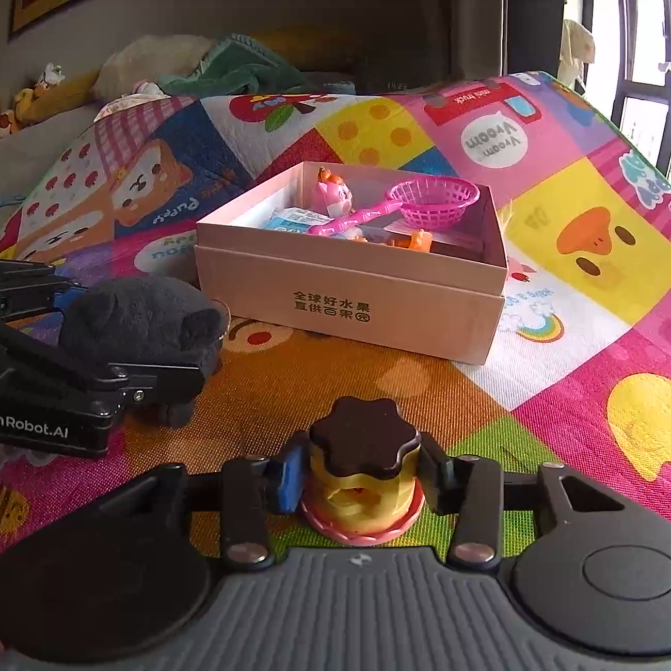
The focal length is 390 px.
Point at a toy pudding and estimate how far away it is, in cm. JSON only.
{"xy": [363, 465], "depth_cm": 10.8}
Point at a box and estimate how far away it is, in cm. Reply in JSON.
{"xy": [344, 305], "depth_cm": 23.2}
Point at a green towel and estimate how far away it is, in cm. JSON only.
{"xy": [241, 67], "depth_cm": 72.0}
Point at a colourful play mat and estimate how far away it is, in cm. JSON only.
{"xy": [613, 310], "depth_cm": 30.9}
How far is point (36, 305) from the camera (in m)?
0.156
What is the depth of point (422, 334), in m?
0.231
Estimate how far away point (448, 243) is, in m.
0.275
